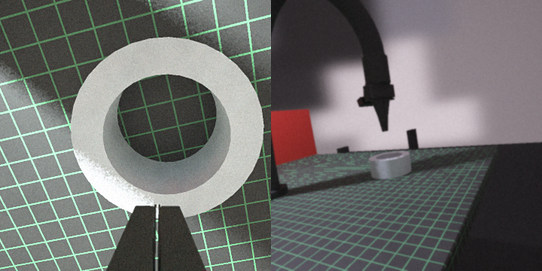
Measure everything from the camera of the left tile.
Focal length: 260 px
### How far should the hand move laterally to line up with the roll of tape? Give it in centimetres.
1.2 centimeters to the right.

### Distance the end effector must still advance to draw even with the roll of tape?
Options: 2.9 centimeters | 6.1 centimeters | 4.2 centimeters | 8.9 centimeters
8.9 centimeters

